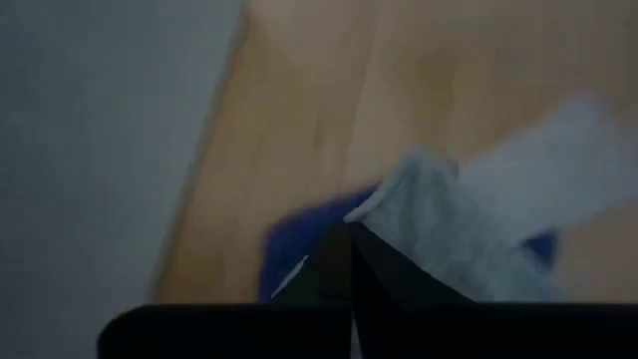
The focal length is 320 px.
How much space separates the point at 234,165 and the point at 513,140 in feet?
0.408

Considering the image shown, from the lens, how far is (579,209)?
116 mm

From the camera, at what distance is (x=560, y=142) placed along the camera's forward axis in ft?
0.421

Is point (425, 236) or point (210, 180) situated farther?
point (210, 180)

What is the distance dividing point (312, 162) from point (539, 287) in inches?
3.90

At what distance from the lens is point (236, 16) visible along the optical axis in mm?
181

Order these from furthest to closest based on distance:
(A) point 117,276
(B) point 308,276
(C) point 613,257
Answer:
(A) point 117,276, (C) point 613,257, (B) point 308,276

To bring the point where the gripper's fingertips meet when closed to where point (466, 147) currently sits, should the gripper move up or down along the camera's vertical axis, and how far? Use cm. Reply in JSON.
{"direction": "up", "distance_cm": 3.4}

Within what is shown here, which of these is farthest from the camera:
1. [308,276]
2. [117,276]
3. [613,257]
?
[117,276]

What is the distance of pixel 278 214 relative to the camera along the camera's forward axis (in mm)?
145

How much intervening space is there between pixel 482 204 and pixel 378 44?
0.311 ft

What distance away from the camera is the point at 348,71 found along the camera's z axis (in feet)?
0.527

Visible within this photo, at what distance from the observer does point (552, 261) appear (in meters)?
0.112

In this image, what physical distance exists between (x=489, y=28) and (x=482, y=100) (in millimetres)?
40

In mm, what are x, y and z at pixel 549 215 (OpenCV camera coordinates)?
(83, 12, 116)

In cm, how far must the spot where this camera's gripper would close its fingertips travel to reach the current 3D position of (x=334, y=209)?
3.1

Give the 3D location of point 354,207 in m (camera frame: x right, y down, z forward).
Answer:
(0.014, 0.011, 0.138)

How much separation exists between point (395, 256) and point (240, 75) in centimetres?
13.5

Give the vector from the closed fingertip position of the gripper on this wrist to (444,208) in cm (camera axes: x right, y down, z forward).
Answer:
(3.5, -1.0, 0.8)

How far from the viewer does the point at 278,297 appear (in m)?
0.061

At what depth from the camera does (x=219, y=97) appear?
170mm

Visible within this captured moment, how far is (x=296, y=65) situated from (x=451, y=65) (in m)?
0.076

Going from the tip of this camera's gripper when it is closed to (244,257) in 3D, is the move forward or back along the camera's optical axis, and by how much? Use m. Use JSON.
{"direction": "forward", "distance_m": 0.032}

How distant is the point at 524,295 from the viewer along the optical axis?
0.107m

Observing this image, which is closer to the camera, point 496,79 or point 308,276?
point 308,276

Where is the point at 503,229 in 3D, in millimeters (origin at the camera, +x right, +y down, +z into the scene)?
(65, 17, 115)
